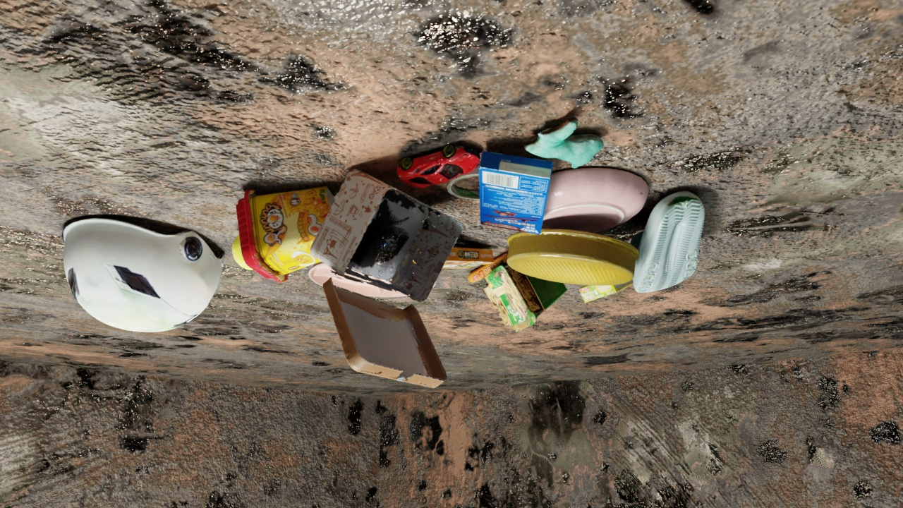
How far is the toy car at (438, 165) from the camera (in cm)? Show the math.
Endpoints: (399, 178), (476, 155)
True size ≈ 9.9 cm
Size in pixels = √((476 − 399)² + (178 − 155)²) = 80 px
Focal length ≈ 650 px
Depth = focal length × true size / size in pixels = 650 × 9.9 / 80 = 80.4 cm
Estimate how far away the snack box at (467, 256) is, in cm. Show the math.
Endpoints: (447, 258), (495, 257)
True size ≈ 8.3 cm
Size in pixels = √((495 − 447)² + (258 − 257)²) = 48 px
Depth = focal length × true size / size in pixels = 650 × 8.3 / 48 = 112.4 cm
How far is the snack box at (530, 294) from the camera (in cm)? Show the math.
Endpoints: (562, 283), (515, 331)
True size ≈ 12.2 cm
Size in pixels = √((562 − 515)² + (331 − 283)²) = 67 px
Depth = focal length × true size / size in pixels = 650 × 12.2 / 67 = 118.4 cm
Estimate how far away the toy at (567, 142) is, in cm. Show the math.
Endpoints: (524, 148), (603, 144)
True size ≈ 9.0 cm
Size in pixels = √((603 − 524)² + (148 − 144)²) = 79 px
Depth = focal length × true size / size in pixels = 650 × 9.0 / 79 = 74.1 cm
